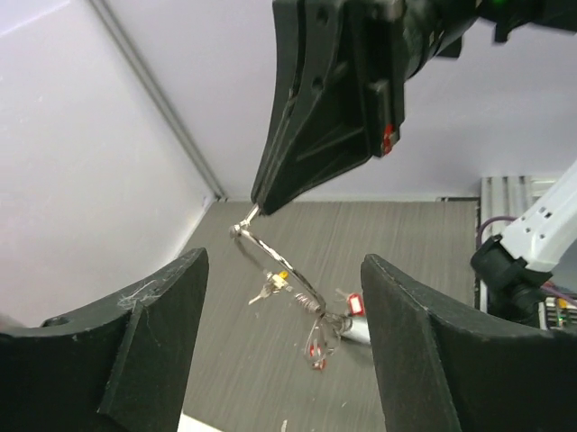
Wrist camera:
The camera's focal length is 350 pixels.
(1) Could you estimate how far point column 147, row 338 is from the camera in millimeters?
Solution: 86
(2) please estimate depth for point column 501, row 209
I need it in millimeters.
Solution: 688
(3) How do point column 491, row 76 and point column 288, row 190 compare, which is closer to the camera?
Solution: point column 288, row 190
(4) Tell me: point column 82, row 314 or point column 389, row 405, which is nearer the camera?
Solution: point column 82, row 314
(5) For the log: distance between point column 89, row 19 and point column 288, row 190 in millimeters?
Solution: 778
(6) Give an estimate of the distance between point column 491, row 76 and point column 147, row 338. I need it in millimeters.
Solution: 699
